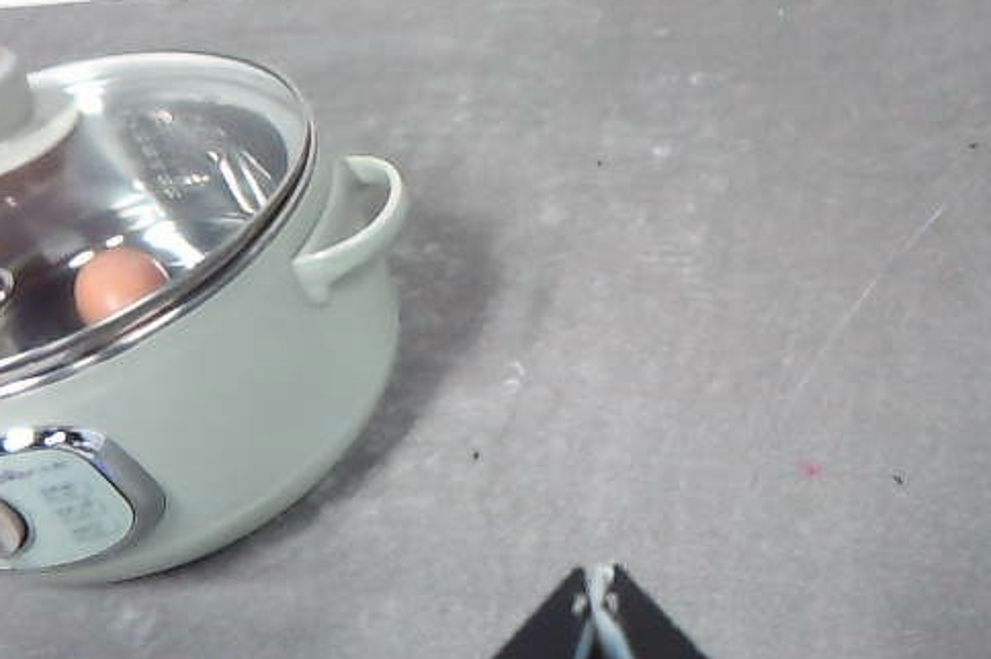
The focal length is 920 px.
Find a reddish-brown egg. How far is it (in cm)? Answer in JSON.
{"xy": [121, 287], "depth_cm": 42.4}
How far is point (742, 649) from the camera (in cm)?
36.2
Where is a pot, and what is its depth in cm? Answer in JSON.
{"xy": [175, 406], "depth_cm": 35.0}
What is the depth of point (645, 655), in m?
0.10
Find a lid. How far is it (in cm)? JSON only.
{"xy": [121, 193], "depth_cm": 47.6}
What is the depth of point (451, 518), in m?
0.42
